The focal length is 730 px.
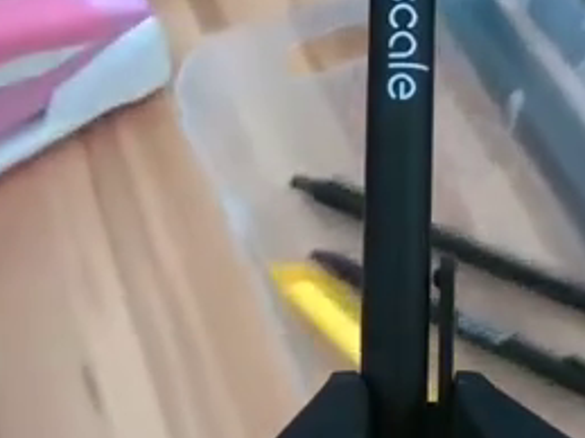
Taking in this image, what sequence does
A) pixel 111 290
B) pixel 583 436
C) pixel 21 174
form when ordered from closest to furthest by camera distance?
pixel 583 436
pixel 111 290
pixel 21 174

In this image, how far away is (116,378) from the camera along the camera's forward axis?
10.98 inches

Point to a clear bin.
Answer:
(577,204)

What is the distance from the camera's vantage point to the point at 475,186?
305 millimetres

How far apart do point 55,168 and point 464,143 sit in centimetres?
18.0

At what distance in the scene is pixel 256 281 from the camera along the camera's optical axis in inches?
11.59

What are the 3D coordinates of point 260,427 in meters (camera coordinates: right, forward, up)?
(-0.011, 0.262, -0.076)

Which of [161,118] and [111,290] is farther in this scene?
[161,118]

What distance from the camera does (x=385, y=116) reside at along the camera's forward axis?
0.103 meters

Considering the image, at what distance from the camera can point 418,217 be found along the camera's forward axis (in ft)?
0.333

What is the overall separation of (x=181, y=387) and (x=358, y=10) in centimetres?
20.1

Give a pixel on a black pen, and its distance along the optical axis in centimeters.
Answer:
(400,184), 10.2 centimeters

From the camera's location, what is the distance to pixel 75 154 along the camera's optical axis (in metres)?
0.337

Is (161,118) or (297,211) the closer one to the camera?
(297,211)

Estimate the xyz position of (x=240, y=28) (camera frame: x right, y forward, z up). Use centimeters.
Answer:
(-2.4, 36.5, 9.2)

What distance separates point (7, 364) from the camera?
0.287 m

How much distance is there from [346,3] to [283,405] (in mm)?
203

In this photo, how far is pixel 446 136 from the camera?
0.319 metres

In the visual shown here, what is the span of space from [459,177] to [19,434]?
0.201 metres
